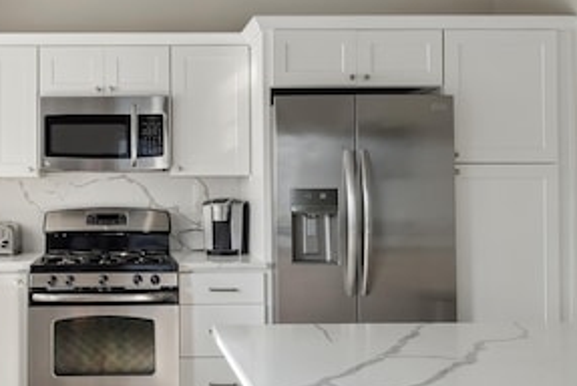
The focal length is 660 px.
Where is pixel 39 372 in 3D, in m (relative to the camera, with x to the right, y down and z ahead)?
(-1.22, 0.89, 3.09)

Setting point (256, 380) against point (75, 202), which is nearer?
point (256, 380)

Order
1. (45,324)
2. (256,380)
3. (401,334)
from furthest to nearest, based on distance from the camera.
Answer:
(45,324) > (401,334) > (256,380)

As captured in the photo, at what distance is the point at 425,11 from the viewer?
421 cm

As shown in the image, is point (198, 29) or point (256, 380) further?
point (198, 29)

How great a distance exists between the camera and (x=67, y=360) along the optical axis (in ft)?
10.3

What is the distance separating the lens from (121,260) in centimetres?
343

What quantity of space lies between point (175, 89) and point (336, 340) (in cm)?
247

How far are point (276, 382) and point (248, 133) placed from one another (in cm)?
265

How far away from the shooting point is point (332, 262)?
10.8 ft

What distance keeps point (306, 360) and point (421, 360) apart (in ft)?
0.67

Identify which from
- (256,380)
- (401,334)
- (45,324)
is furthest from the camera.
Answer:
(45,324)

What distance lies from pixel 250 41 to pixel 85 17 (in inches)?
40.6

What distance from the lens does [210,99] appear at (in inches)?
142

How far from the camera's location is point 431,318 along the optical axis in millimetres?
3375

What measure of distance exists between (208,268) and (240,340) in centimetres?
201

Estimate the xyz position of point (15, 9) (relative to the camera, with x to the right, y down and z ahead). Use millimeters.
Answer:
(-1616, -1096, 3671)

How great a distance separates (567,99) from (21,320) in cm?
295

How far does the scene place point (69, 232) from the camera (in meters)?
3.68

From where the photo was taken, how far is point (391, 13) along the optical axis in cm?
414

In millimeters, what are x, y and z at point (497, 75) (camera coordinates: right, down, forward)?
(1017, -594, 3560)

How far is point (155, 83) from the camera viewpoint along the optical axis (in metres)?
3.54

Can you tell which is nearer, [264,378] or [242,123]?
[264,378]
